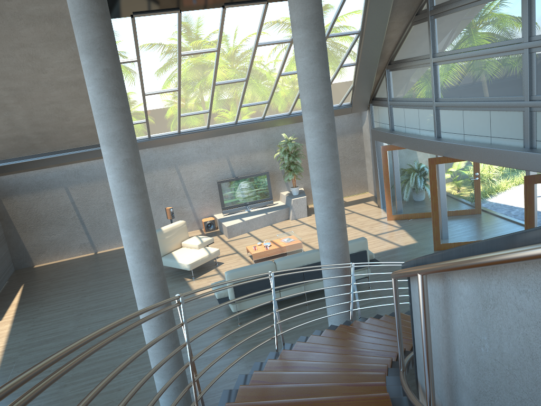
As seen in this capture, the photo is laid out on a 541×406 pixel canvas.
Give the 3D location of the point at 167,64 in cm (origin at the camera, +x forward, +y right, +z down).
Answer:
(913, -200, -270)

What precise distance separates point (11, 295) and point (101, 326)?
3.67 metres

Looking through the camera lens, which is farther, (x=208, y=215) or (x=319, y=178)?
(x=208, y=215)

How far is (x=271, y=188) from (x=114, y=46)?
9901mm

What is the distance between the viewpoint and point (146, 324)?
5.39 metres

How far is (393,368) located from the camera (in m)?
3.54

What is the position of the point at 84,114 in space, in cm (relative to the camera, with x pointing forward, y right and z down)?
(1017, -403, -192)

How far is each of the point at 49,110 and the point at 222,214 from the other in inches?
227

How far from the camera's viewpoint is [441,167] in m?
9.41

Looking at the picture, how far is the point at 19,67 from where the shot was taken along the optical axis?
8117 millimetres

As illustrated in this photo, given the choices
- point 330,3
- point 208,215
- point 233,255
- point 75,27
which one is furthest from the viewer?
point 208,215

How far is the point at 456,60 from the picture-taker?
879 cm

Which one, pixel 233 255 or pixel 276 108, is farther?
pixel 276 108

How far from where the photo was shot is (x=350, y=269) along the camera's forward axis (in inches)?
238

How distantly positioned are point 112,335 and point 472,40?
8558 mm

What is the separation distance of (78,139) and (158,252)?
278 inches

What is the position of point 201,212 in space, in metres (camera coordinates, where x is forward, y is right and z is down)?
(13.98, -2.06, 0.29)

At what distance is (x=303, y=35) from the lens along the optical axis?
5261mm

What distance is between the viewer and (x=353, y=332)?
17.3 feet

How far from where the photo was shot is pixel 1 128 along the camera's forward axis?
9.82 meters

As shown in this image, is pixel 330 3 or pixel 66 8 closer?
pixel 66 8

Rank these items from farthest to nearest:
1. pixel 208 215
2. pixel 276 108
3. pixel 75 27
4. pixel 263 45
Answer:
1. pixel 208 215
2. pixel 276 108
3. pixel 263 45
4. pixel 75 27

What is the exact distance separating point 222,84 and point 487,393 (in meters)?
9.42
